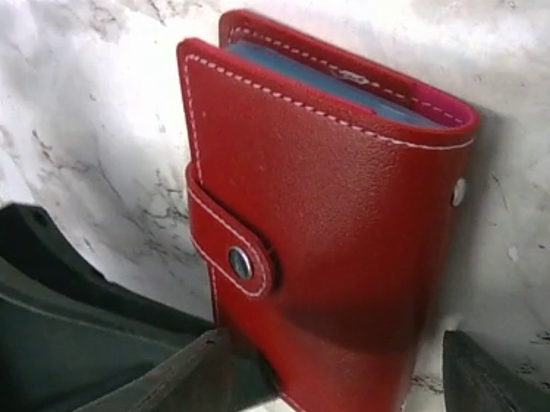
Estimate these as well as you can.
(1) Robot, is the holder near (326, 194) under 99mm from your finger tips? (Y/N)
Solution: Y
